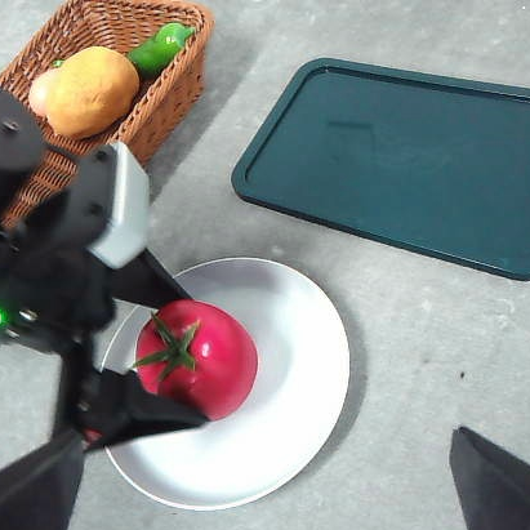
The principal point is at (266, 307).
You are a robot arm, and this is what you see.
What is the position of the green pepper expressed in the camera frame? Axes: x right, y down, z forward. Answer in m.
[-0.106, -0.230, 0.536]
